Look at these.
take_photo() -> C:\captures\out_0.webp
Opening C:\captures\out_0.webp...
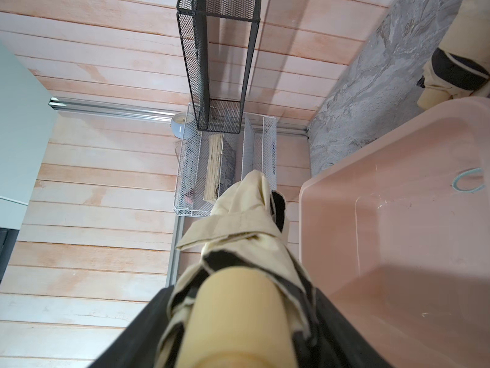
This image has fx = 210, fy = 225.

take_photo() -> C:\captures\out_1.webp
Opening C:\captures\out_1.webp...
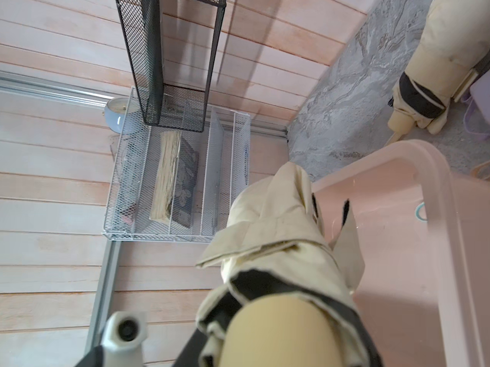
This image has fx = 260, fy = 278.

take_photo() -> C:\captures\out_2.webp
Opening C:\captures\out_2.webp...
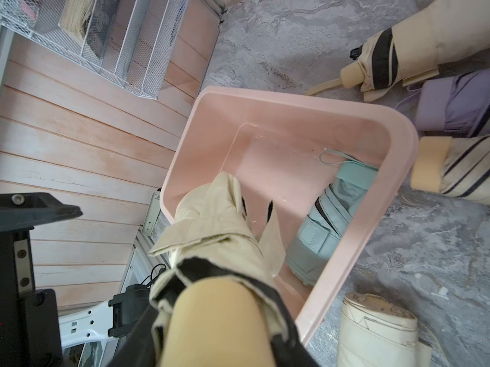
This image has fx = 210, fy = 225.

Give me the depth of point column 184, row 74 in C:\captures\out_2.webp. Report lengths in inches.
24.4 inches
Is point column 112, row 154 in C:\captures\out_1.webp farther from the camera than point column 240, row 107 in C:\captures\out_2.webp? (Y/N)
Y
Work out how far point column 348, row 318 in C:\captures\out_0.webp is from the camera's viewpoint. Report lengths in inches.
13.0 inches
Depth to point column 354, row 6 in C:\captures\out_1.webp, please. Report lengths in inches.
18.1 inches
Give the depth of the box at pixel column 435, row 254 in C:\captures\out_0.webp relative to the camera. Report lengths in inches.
11.2 inches
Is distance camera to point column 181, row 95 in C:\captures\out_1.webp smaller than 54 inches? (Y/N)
Y
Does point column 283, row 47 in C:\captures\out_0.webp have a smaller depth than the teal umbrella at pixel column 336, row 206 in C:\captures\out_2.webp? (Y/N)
N
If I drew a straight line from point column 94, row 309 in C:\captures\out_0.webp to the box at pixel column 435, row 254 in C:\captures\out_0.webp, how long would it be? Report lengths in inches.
31.9 inches
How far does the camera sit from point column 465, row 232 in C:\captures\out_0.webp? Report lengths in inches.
9.9 inches
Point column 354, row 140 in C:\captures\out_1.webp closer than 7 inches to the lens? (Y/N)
N
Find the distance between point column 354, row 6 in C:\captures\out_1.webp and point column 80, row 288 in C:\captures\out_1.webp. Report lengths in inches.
31.5 inches
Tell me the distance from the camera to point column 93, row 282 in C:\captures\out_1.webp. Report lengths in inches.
25.1 inches
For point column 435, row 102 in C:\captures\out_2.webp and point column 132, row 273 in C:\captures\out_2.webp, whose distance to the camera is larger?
Point column 132, row 273 in C:\captures\out_2.webp
